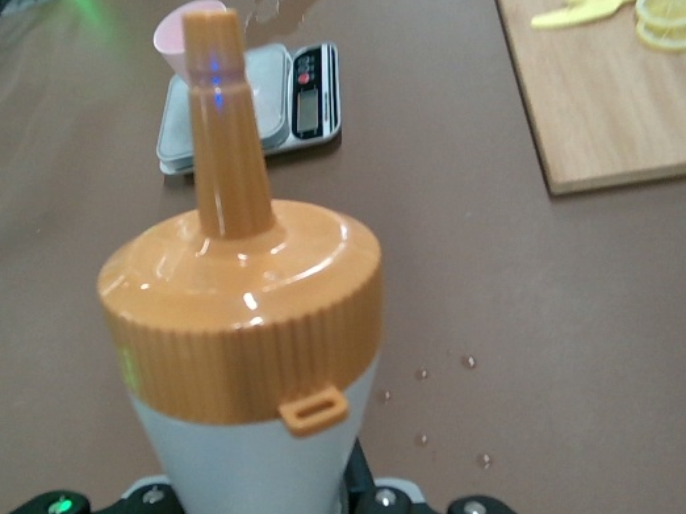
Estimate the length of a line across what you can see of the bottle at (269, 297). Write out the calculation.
Real span ≈ 4.4 cm
Endpoints: (101, 297), (381, 297)
Apparent span = 381 − 101 = 280 px
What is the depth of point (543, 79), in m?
0.463
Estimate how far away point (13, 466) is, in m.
0.448
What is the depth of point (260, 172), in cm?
8.3
